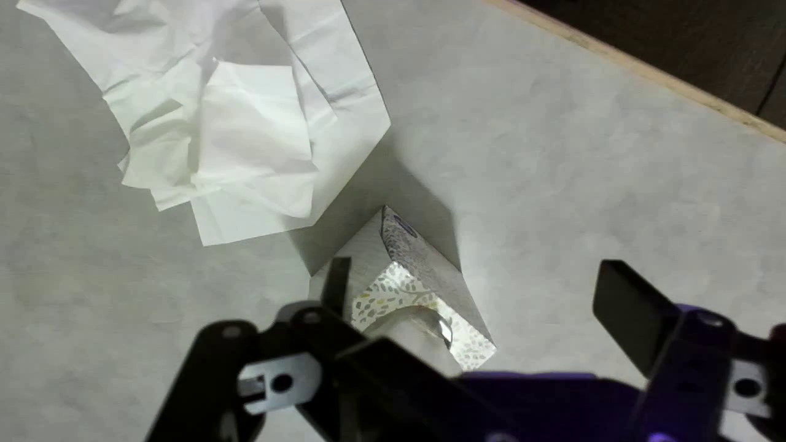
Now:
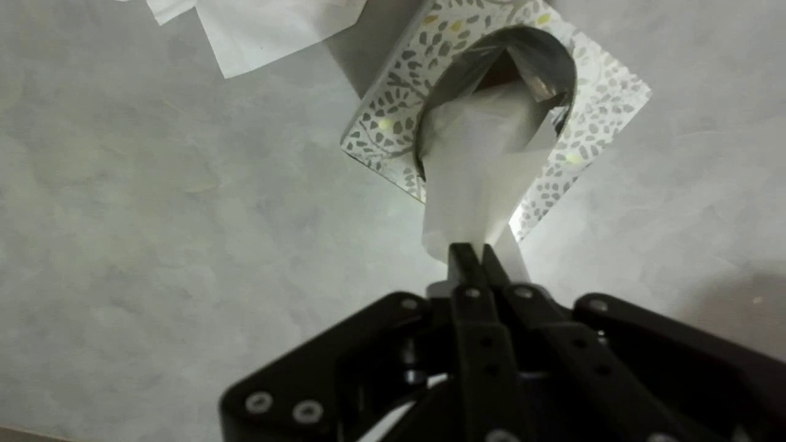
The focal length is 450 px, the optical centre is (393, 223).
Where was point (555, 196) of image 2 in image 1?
hidden
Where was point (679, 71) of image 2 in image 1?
[535, 285]
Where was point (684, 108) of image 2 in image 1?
[537, 308]
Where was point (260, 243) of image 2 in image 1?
hidden
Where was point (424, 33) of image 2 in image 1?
[359, 302]
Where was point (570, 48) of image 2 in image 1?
[449, 321]
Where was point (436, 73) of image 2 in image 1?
[364, 325]
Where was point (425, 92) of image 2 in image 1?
hidden
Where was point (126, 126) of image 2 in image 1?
[110, 268]
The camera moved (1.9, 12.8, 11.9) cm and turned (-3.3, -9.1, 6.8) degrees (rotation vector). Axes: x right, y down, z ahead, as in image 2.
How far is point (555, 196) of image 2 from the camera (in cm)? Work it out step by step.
In image 1: hidden, so can't triangulate
Estimated depth: about 23.9 cm
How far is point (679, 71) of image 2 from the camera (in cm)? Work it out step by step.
In image 1: (535, 285)
Lens distortion: small
Without the rotation = (535, 285) rotated by (3.3, 9.1, -6.8) degrees = (623, 239)
Disparity in y = 239 - 71 = 168 px
Pixels from centre = 239 - 223 = 16 px
Depth = (focal length * move down - pixels from centre * move ahead) / disparity = (450 * 12.8 - 16 * 11.9) / 168 = (5760 - 190.4) / 168 = 5569.6 / 168 = 33.2 cm
